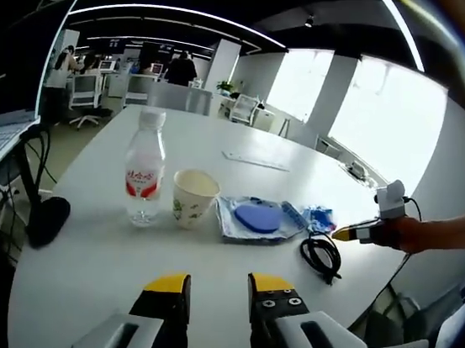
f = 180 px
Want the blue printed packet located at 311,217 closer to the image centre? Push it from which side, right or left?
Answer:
right
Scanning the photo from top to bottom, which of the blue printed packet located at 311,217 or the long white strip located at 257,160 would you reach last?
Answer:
the blue printed packet
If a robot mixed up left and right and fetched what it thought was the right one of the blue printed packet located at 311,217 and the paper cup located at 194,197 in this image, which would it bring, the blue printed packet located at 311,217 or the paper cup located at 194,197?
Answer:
the paper cup
